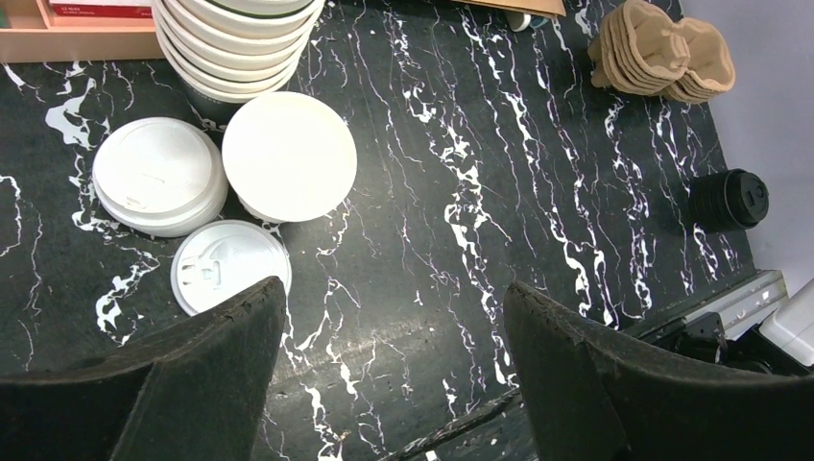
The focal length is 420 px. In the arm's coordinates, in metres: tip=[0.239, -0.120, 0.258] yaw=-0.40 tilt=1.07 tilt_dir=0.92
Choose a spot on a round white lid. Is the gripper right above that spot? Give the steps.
Round white lid: at (289, 148)
Where the gripper would land: (282, 289)
Offset right in the picture ≈ -0.017 m
Offset up in the picture ≈ 0.092 m
Picture right, in the arm's axes = (cos(yaw), sin(yaw)) = (cos(-0.40), sin(-0.40)) = (0.921, -0.389)
Picture up, in the arm's axes = (-sin(yaw), cos(yaw)) = (0.389, 0.921)
Move = offset right × picture right + offset up × picture up = -0.017 × (0.921, -0.389) + 0.092 × (0.389, 0.921) = (0.020, 0.091) m
New position = tip + move = (0.239, -0.120) + (0.020, 0.091) = (0.259, -0.029) m
Distance to move = √(0.020² + 0.091²) = 0.093 m
Lined up (within 0.02 m)? 0.093 ≥ 0.02, so no
